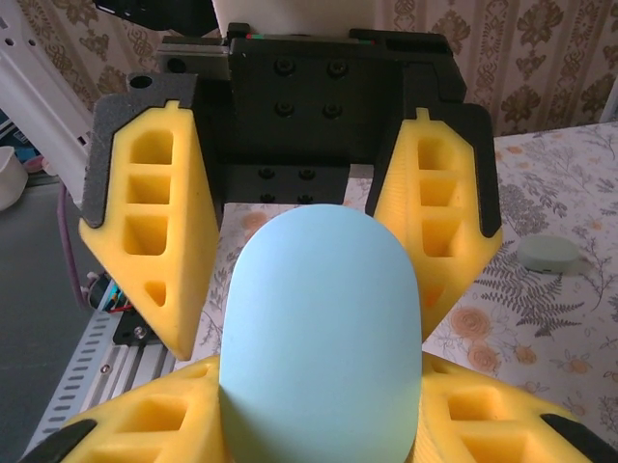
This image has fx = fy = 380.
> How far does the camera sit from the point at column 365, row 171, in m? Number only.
0.146
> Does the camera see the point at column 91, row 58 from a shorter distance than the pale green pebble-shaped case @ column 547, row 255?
No.
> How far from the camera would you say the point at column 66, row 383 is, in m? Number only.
0.412
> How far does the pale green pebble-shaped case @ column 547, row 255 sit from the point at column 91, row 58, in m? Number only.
0.730
